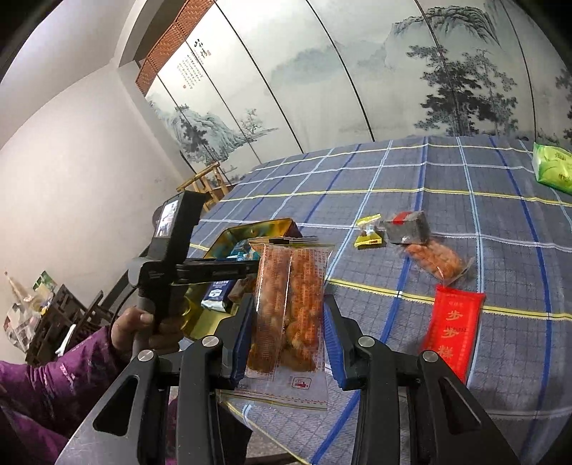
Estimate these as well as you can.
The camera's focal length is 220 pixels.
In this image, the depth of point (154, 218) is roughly 9 ft.
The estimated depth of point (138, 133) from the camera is 8 ft.
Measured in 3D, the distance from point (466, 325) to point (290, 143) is 5 ft.
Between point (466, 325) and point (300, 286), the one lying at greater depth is point (466, 325).
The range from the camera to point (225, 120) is 5 ft.
